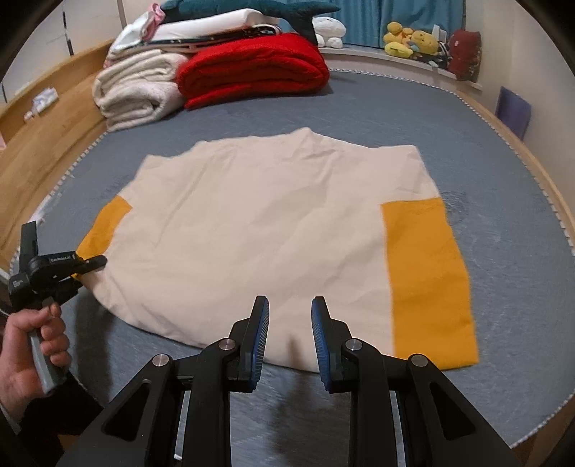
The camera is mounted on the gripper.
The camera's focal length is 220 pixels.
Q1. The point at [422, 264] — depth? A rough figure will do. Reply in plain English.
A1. The point at [422, 264] lies at roughly 26 cm from the camera.

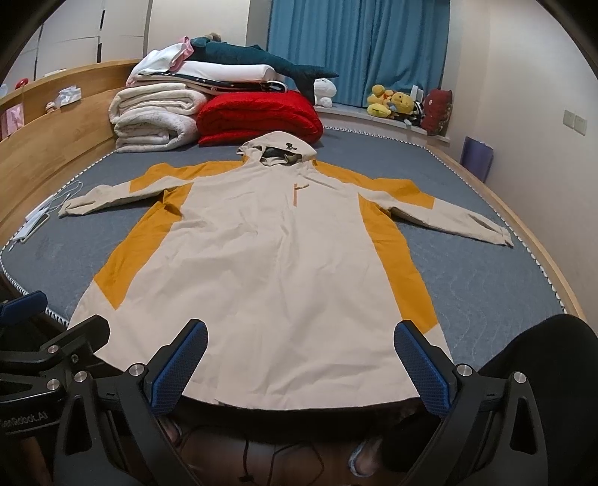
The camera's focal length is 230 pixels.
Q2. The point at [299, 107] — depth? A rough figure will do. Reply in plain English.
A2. The point at [299, 107] lies at roughly 85 cm from the camera.

